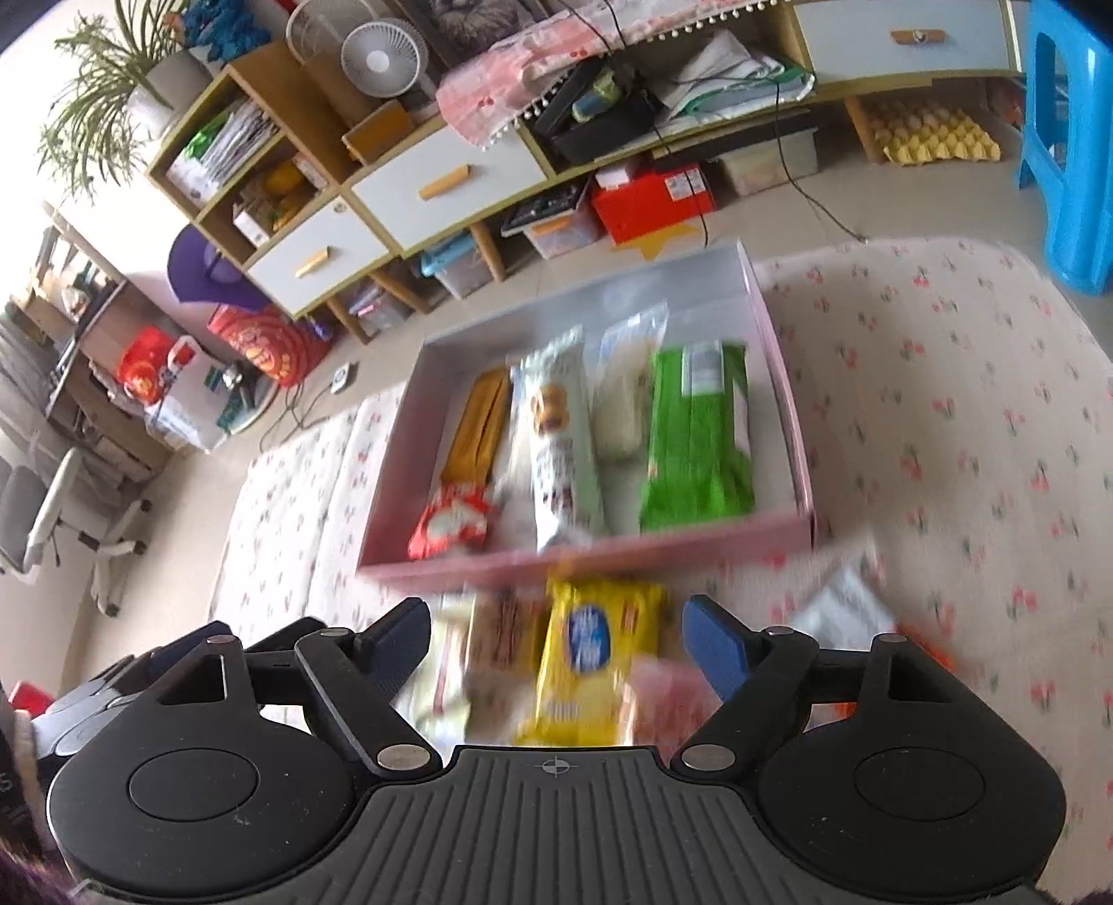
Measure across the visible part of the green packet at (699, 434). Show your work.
True span ≈ 4.7 cm
Edges: (650, 438), (748, 432)
Span in pixels = √((748 - 650)² + (438 - 432)²) = 98 px
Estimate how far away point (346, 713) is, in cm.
6.2
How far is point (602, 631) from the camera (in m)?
0.23
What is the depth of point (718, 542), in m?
0.21
